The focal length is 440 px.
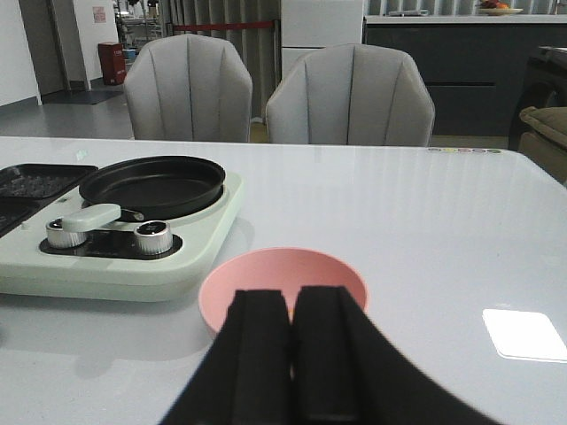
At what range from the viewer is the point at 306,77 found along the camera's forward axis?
51.91 inches

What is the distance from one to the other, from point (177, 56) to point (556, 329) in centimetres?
167.8

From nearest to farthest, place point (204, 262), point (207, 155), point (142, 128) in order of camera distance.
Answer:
1. point (204, 262)
2. point (207, 155)
3. point (142, 128)

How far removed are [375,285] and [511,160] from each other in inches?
19.80

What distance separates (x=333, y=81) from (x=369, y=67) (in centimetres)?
11.3

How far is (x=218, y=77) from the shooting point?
1751mm

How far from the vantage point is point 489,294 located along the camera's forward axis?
16.89 inches

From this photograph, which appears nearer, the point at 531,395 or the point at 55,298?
the point at 531,395

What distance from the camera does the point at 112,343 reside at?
0.374 metres

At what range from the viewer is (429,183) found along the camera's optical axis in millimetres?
702

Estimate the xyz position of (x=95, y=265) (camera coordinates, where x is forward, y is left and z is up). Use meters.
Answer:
(0.379, 0.161, -0.054)

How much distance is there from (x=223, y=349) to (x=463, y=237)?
1.668ft

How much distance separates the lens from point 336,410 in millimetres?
75

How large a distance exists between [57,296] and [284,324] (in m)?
0.365

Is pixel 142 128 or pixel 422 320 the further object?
pixel 142 128

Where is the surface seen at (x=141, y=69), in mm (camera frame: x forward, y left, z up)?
(1685, 537, 510)

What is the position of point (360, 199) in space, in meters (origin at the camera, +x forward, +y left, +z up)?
(0.646, -0.117, 0.004)

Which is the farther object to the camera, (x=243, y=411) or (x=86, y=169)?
(x=86, y=169)

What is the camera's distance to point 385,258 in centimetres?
49.3

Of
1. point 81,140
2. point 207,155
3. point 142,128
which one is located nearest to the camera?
point 207,155

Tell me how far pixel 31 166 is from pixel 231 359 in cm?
64.1

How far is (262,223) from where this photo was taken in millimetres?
574

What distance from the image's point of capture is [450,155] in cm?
83.1
